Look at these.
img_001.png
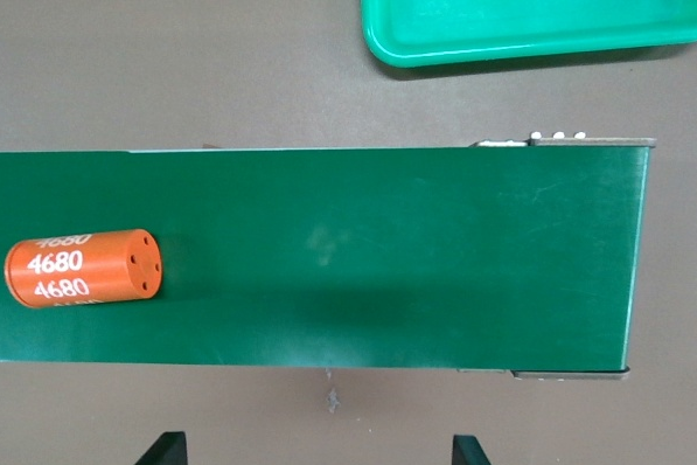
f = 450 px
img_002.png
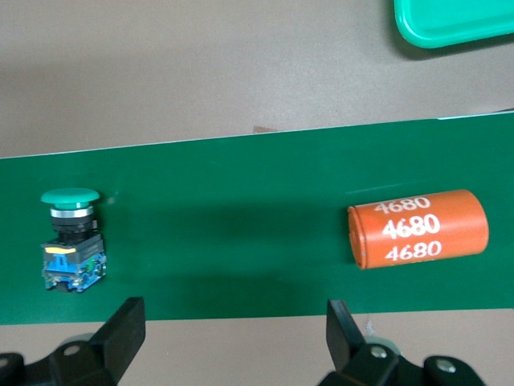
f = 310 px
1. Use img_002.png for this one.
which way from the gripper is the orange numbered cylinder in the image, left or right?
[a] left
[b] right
b
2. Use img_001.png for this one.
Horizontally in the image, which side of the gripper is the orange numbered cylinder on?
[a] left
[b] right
a
